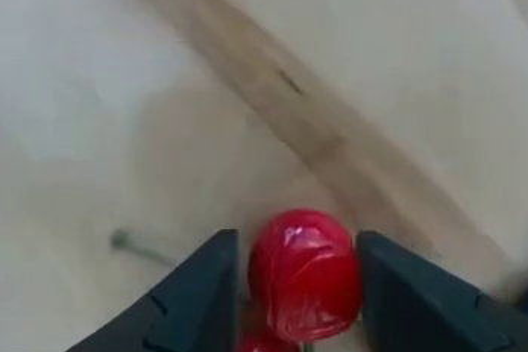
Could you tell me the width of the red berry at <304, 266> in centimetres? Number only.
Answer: 2
